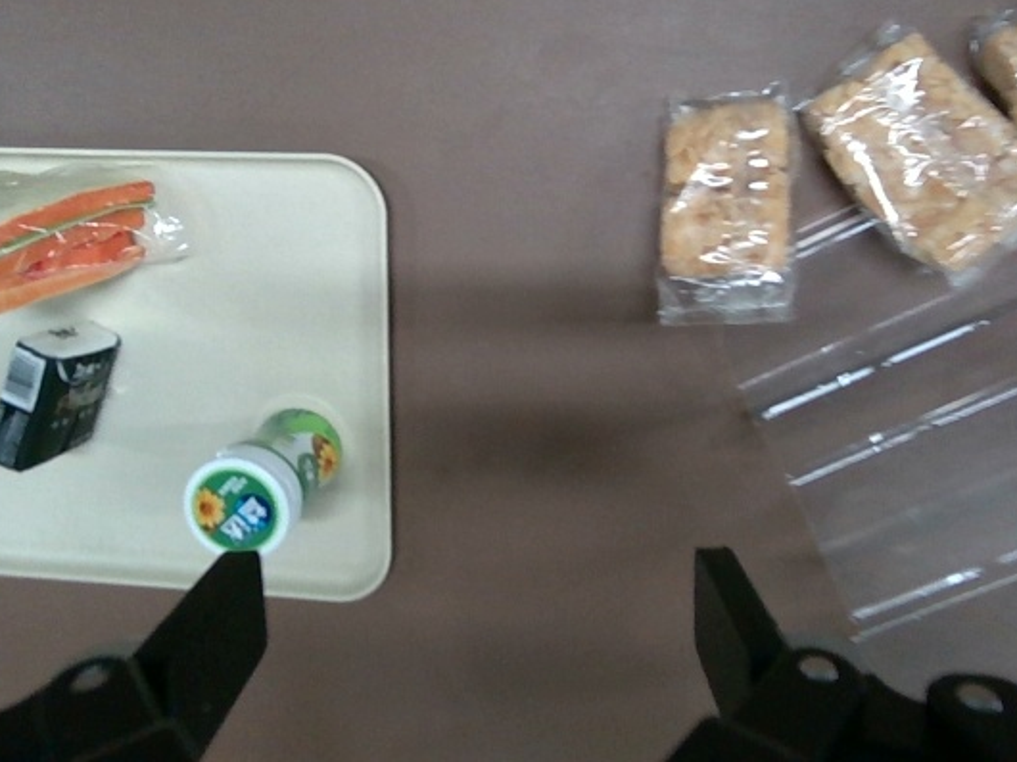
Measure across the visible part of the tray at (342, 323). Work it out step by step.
Real size ≈ 27.2 cm
Opposite edges: (146, 586), (155, 152)
Apparent size = √((155 − 146)² + (586 − 152)²) = 434 px
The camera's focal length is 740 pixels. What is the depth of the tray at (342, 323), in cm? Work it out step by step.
Distance from the camera = focal length × real size ÷ apparent size = 740 × 27.2 ÷ 434 = 46.4 cm
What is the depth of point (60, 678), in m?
0.10
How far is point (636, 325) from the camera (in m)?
0.41
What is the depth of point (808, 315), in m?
0.40
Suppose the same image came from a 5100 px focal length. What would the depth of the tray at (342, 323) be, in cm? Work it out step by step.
Distance from the camera = focal length × real size ÷ apparent size = 5100 × 27.2 ÷ 434 = 319.6 cm
